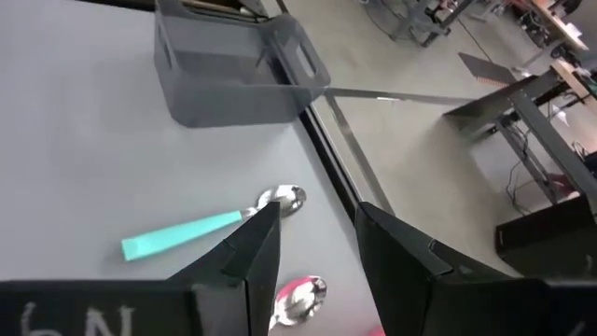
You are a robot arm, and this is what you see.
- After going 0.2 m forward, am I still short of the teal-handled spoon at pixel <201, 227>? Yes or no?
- no
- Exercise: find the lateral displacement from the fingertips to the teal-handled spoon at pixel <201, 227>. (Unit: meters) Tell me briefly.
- 0.102 m left.
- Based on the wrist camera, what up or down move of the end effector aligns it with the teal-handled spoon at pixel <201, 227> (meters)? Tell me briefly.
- Approximately 0.100 m down.
